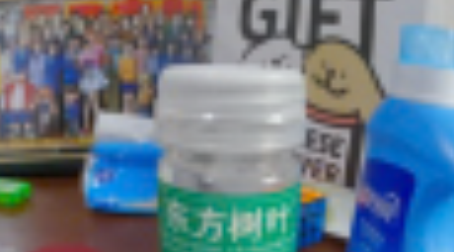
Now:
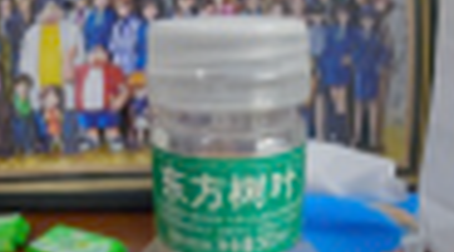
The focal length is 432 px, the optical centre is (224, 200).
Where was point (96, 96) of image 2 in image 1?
[19, 102]
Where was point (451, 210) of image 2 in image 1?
hidden
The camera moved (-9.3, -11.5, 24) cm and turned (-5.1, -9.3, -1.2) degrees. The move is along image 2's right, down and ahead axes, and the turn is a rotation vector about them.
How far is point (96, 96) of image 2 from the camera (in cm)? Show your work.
Match in image 1: (19, 102)
Lens distortion: too large to triangulate
Depth by eye: about 41.7 cm
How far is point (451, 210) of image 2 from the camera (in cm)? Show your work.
Match in image 1: hidden, so can't triangulate
Depth by eye: about 32.9 cm
